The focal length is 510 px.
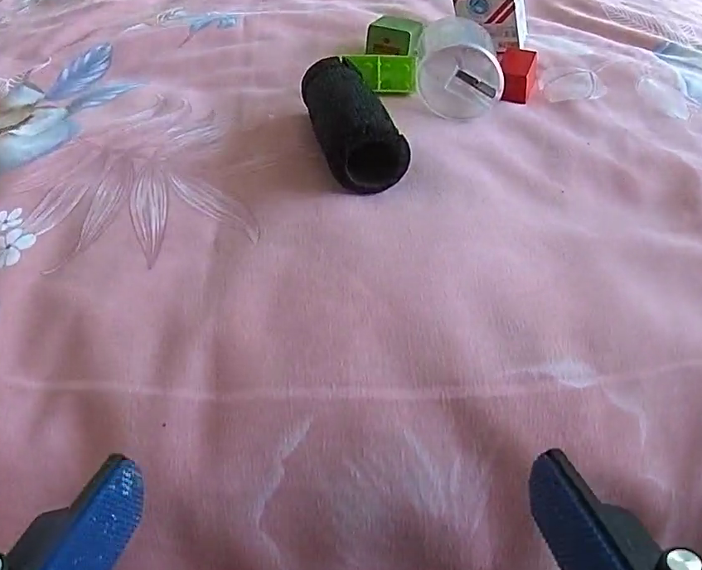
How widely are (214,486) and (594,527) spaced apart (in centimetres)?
10.1

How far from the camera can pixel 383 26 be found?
30.1 centimetres

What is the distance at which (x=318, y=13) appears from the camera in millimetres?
376

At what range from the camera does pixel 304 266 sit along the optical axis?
174 millimetres

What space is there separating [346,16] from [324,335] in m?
0.321

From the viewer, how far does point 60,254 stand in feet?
0.606

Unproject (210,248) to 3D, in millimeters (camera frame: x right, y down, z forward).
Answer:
(-52, -14, 184)

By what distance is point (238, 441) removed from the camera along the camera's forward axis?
5.39 inches

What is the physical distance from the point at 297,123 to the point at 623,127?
7.15 inches

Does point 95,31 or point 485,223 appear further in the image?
point 95,31

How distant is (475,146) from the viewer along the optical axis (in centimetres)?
23.4

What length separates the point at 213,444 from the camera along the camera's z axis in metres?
0.136

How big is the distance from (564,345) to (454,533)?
2.70 inches

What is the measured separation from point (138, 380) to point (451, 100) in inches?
8.18

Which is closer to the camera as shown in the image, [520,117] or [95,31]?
[520,117]

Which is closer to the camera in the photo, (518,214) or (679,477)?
(679,477)

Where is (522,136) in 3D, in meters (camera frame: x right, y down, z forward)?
(0.088, -0.078, 0.244)

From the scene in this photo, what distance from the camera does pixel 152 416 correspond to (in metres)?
0.140

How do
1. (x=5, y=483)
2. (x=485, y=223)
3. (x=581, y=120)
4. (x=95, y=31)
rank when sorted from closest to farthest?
(x=5, y=483)
(x=485, y=223)
(x=581, y=120)
(x=95, y=31)

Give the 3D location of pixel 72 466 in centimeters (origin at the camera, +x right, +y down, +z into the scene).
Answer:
(-8.7, 5.5, 13.3)

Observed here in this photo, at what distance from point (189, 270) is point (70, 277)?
51mm

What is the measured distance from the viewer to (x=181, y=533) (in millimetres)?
127

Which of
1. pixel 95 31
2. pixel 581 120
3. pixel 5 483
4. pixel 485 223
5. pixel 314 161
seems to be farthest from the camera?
pixel 95 31
